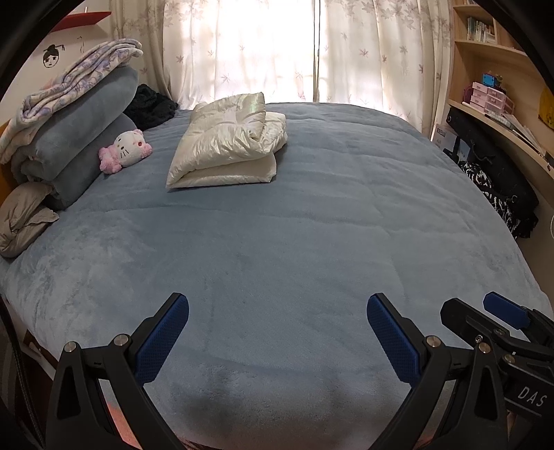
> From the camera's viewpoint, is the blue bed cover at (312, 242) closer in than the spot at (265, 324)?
nope
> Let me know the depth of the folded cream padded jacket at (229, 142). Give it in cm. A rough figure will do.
It's 41 centimetres away.
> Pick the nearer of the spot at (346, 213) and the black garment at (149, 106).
The spot at (346, 213).
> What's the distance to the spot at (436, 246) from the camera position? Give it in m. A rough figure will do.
Its depth is about 0.29 metres.
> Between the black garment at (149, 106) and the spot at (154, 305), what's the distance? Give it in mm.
Roughly 1305 millimetres in a straight line.
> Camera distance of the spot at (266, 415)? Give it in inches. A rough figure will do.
Approximately 6 inches.
